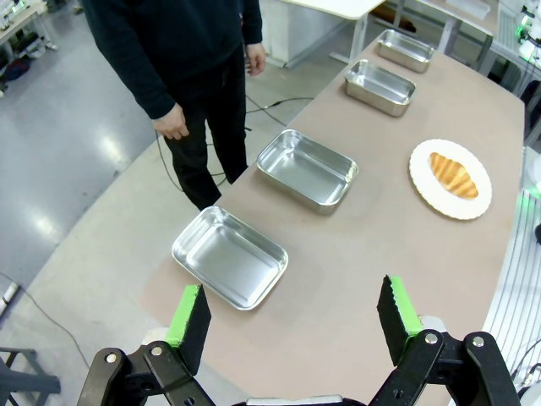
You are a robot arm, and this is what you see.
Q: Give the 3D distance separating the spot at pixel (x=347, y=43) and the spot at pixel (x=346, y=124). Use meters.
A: I'd say 2.111 meters.
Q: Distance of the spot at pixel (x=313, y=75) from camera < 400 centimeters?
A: yes
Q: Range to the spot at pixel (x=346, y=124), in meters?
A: 0.724 meters from the camera.
